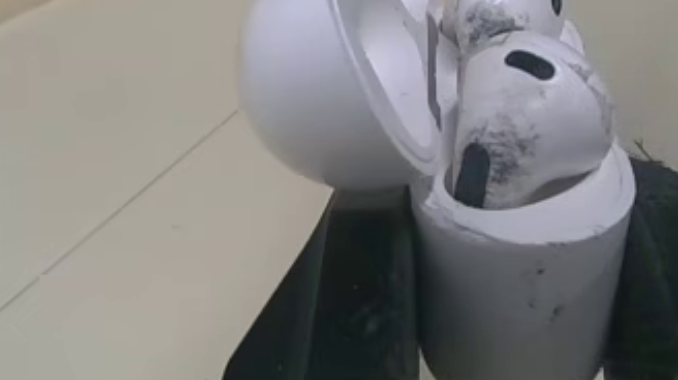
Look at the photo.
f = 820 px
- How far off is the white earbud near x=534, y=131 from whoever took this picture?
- Approx. 6.6 cm.
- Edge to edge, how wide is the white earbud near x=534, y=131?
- Approx. 1.3 cm.
